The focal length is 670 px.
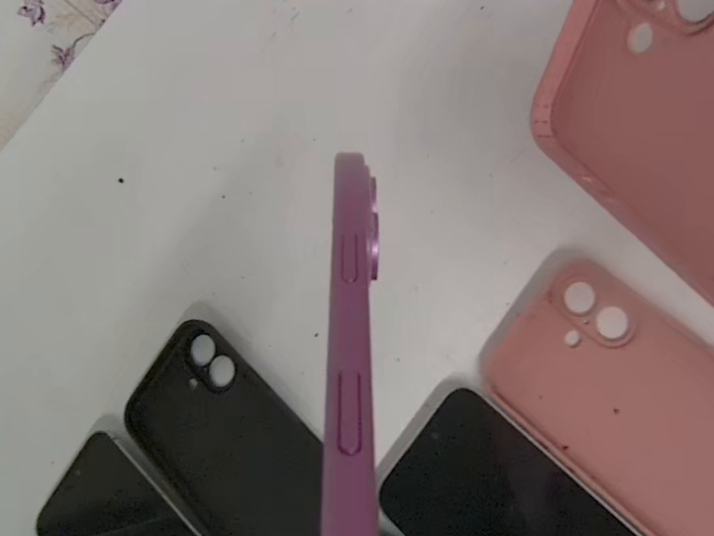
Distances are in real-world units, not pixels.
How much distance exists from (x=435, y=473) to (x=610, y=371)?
0.298ft

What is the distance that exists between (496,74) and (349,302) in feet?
0.870

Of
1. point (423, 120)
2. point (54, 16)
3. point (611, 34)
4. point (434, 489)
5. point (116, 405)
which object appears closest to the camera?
point (611, 34)

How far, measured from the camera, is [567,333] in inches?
12.25

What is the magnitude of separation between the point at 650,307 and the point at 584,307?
28 mm

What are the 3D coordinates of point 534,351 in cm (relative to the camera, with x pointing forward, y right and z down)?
(31.4, 8.3, 3.7)

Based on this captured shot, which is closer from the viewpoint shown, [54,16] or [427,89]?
[427,89]

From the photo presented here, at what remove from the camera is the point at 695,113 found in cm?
19.5

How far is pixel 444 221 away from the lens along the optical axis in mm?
348

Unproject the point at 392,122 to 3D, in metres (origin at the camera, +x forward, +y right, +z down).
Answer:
(0.373, 0.020, -0.076)

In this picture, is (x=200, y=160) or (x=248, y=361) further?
(x=200, y=160)

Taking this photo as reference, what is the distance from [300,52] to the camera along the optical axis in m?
0.407

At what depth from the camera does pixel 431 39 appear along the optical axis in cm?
37.7

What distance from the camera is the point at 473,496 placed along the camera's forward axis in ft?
0.991

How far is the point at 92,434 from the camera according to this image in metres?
0.396

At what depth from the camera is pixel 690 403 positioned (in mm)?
286

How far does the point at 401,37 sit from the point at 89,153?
222mm

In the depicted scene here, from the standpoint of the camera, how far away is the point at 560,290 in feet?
1.036

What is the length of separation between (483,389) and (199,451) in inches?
6.22

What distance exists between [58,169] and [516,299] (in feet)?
1.051

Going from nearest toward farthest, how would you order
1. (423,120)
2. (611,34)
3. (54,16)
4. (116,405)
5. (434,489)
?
(611,34) < (434,489) < (423,120) < (116,405) < (54,16)

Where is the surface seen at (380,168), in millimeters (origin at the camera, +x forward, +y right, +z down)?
(368, 13, -51)

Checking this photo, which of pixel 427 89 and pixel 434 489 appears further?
pixel 427 89
